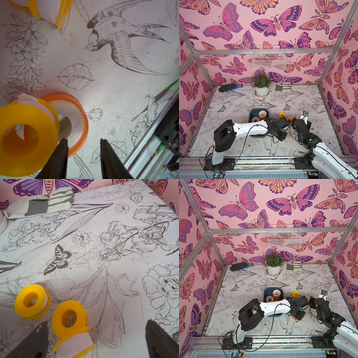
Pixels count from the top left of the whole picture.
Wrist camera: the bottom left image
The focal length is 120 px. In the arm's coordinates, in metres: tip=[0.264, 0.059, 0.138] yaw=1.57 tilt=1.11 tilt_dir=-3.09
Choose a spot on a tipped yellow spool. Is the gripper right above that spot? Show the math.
Tipped yellow spool: pixel (75, 347)
Going straight down, the gripper lands at: (105, 343)
Offset right in the picture ~ -0.037 m
Offset up in the picture ~ -0.008 m
Picture right, in the arm's axes = (cos(yaw), sin(yaw)) = (cos(1.57), sin(1.57)) = (0.001, 1.000)
Picture up, in the arm's axes = (-sin(yaw), cos(yaw)) = (-1.000, 0.001)
Move = offset right * picture right + offset up * picture up = -0.037 * (0.001, 1.000) + (-0.008) * (-1.000, 0.001) = (0.008, -0.037) m
New position = tip + move = (0.264, 0.059) + (0.008, -0.037) = (0.272, 0.022) m
Length of the move = sqrt(0.008**2 + (-0.037)**2) = 0.038 m
Lined up (within 0.02 m)? 0.038 >= 0.02, so no
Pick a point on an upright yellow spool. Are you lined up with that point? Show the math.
Upright yellow spool: pixel (57, 327)
Going straight down, the gripper lands at: (105, 343)
Offset right in the picture ~ -0.078 m
Offset up in the picture ~ 0.019 m
Picture right, in the arm's axes = (cos(yaw), sin(yaw)) = (cos(1.57), sin(1.57)) = (0.001, 1.000)
Picture up, in the arm's axes = (-sin(yaw), cos(yaw)) = (-1.000, 0.001)
Move = offset right * picture right + offset up * picture up = -0.078 * (0.001, 1.000) + 0.019 * (-1.000, 0.001) = (-0.019, -0.078) m
New position = tip + move = (0.264, 0.059) + (-0.019, -0.078) = (0.245, -0.019) m
Length of the move = sqrt((-0.019)**2 + (-0.078)**2) = 0.080 m
Lined up (within 0.02 m)? 0.080 >= 0.02, so no
